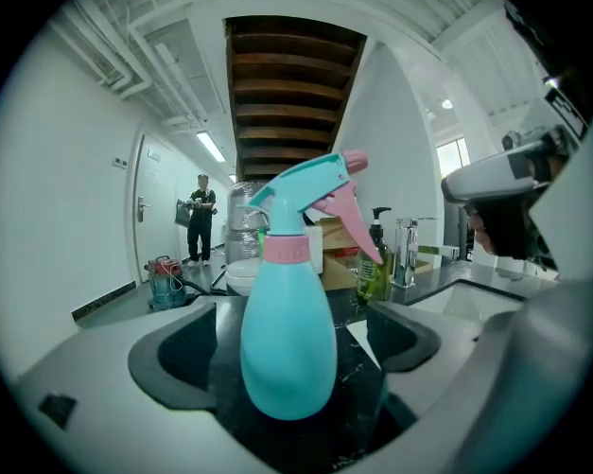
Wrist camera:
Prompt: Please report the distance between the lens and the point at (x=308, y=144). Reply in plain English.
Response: The distance between the lens and the point at (x=308, y=144) is 1.71m.

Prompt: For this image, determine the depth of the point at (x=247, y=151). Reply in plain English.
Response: The picture puts the point at (x=247, y=151) at a depth of 1.67m.

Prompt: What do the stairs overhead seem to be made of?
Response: wood

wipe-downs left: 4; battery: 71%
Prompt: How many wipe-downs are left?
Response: 4 wipe-downs

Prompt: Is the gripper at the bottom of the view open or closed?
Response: open

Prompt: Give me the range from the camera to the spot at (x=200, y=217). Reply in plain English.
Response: By my estimate, the spot at (x=200, y=217) is 2.13m from the camera.

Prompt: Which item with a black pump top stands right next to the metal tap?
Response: a green bottle

